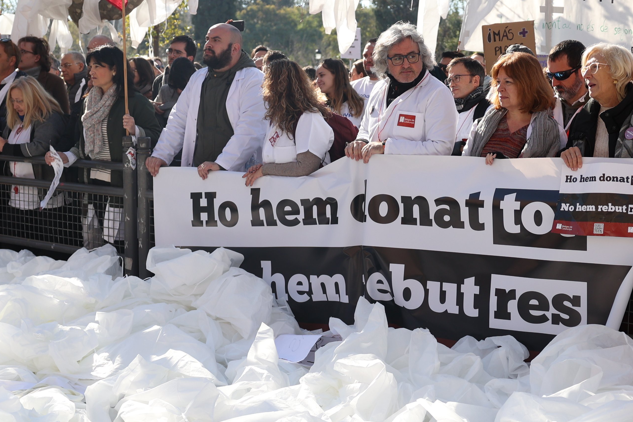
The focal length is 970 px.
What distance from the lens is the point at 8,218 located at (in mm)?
8111

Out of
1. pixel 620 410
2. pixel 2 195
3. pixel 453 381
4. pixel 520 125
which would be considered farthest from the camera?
pixel 2 195

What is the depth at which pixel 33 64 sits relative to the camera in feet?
28.7

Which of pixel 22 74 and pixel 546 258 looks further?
pixel 22 74

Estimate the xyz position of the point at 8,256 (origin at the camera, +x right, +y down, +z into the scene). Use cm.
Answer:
(-239, 35, 770)

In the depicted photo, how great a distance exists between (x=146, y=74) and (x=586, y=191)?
564cm

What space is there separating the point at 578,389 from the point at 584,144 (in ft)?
5.30

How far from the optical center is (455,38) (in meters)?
65.6

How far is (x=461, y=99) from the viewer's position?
756cm

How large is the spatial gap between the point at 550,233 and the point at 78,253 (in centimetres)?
342

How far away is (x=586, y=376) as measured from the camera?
14.9 ft

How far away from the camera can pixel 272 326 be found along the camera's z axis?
5.96 meters

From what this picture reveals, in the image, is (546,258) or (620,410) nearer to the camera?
(620,410)

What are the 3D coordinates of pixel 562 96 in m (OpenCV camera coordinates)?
(1.57, -0.73, 6.19)

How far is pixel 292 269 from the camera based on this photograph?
6382 millimetres

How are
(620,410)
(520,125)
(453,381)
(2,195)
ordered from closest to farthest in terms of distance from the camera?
(620,410) → (453,381) → (520,125) → (2,195)

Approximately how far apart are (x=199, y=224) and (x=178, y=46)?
13.1ft

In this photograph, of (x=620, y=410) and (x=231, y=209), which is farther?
(x=231, y=209)

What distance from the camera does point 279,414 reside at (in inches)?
163

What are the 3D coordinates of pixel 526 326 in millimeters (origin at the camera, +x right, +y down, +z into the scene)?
(1197, 659, 5475)

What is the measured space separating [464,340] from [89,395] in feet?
6.75

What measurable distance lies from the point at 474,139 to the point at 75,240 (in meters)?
3.44

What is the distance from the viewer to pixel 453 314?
226 inches
